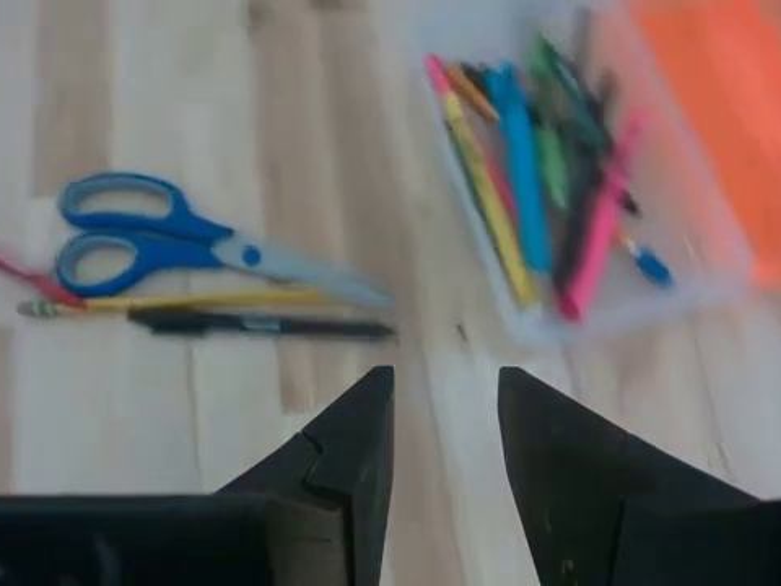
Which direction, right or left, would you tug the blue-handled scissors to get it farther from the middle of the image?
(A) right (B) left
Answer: B
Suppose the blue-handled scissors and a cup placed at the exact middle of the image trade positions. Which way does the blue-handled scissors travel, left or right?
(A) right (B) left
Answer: A
